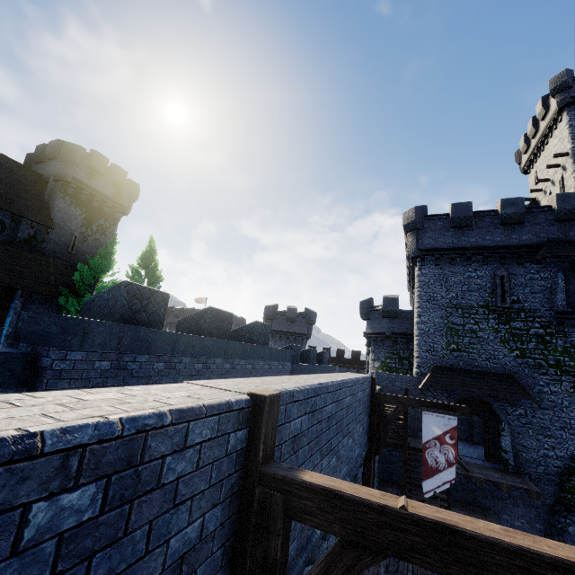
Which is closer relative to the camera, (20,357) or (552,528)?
(20,357)

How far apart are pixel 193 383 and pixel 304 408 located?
193 cm

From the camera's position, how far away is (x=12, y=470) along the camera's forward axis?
118cm

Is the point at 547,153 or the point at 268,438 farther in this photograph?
the point at 547,153

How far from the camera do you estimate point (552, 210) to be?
19109 millimetres

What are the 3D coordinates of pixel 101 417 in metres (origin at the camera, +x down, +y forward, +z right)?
(0.74, 1.63, -1.05)

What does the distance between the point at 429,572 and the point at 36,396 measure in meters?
15.4

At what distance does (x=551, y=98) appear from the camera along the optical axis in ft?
90.3

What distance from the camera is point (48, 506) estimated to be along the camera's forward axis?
51.5 inches

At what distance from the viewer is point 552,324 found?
18.0 metres

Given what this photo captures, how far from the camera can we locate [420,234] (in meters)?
22.1

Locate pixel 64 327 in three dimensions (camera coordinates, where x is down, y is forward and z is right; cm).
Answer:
(65, 466, -362)

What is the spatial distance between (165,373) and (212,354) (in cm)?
166

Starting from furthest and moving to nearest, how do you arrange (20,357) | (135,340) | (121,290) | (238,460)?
(121,290)
(135,340)
(20,357)
(238,460)

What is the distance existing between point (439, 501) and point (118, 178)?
3707 cm

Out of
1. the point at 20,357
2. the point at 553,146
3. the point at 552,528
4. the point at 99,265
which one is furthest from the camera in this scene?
the point at 553,146

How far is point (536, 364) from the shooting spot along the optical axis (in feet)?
58.4

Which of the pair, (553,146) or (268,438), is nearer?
(268,438)

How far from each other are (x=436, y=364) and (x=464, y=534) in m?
20.3

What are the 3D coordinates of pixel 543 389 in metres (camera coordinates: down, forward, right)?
(6.17, 17.39, 15.46)

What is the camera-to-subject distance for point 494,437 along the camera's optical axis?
18.3 meters

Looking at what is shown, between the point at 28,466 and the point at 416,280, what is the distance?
2364cm

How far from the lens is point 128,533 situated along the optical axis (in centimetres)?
168
